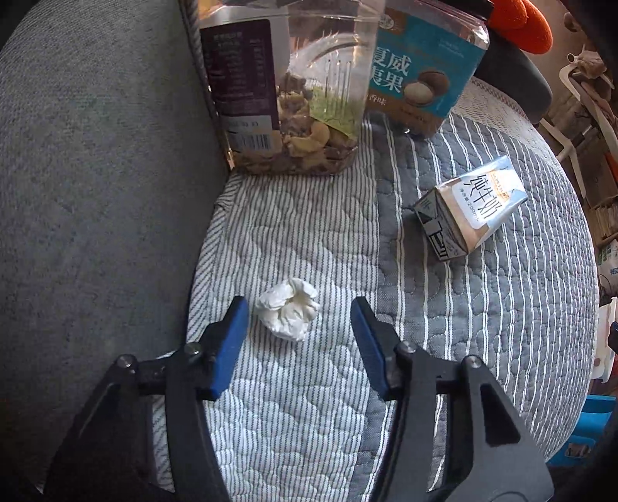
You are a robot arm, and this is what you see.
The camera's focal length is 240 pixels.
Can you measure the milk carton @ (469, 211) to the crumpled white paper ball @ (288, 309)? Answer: 5.2 in
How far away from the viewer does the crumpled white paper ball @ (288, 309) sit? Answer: 4.9 in
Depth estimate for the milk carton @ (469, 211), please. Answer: 5.0 in
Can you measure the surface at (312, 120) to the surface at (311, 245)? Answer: 3.3 in
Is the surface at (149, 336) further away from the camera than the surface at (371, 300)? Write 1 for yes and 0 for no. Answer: 0
